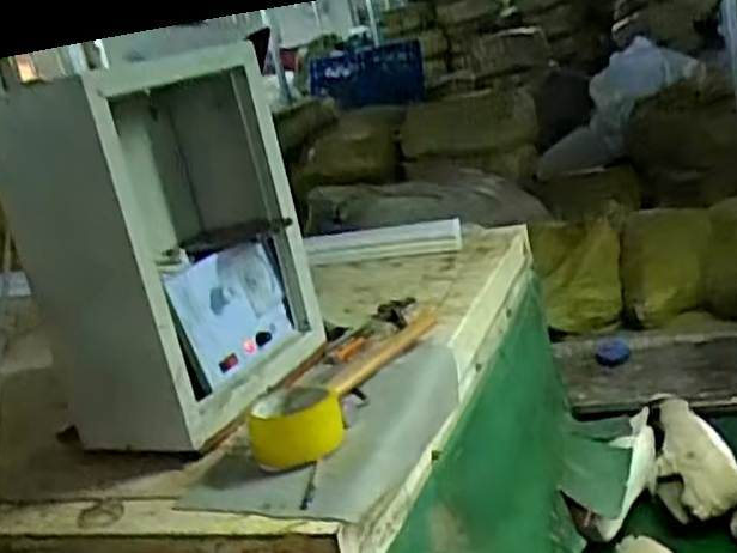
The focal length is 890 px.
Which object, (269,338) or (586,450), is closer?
(269,338)

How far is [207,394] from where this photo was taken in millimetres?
985

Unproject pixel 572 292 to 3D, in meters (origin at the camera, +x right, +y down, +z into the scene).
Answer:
(0.580, 0.046, 2.501)

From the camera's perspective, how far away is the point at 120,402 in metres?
1.01

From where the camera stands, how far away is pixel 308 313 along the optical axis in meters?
1.15

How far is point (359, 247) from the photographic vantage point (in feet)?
4.83

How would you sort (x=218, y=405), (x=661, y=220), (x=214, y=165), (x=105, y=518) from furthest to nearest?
(x=661, y=220), (x=214, y=165), (x=218, y=405), (x=105, y=518)

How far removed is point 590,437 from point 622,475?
75 mm

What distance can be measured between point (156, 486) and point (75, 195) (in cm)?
30.7

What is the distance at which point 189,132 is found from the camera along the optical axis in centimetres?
110.1

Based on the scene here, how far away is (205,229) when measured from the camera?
3.861 feet

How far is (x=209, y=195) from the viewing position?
1.15m

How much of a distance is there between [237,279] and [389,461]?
0.33m

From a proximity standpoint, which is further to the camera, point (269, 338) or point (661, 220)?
point (661, 220)

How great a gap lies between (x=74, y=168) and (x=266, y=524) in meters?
0.40

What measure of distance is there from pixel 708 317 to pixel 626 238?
0.984 feet

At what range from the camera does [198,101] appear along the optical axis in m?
1.10

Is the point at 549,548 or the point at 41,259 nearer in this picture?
the point at 41,259

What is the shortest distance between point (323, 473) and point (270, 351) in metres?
0.30

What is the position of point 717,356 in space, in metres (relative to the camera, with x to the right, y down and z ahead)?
(0.616, 0.141, 1.547)

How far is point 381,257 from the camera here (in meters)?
1.46

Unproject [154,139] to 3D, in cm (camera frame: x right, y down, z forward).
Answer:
(-25.9, -16.6, 108.1)

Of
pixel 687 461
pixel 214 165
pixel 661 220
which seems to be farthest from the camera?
pixel 661 220
